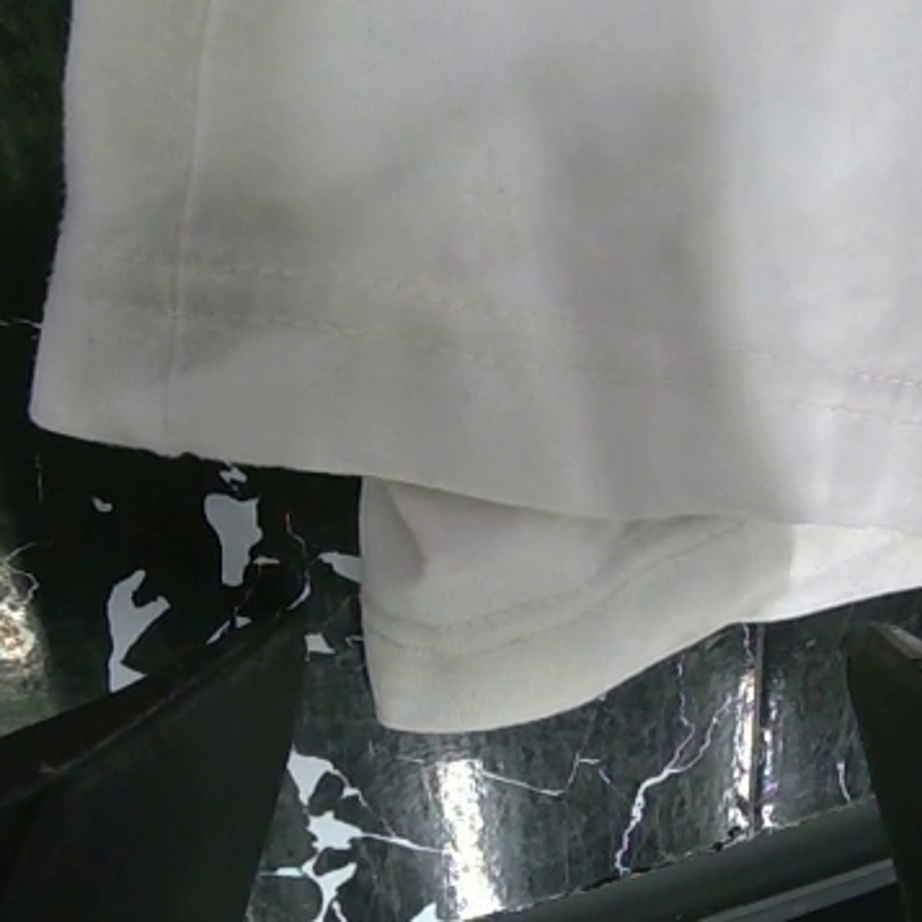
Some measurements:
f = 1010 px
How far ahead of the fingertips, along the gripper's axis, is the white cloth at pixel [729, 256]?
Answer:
0.032 metres
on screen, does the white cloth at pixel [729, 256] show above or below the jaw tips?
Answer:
Above
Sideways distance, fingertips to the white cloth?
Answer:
Right 0.021 metres
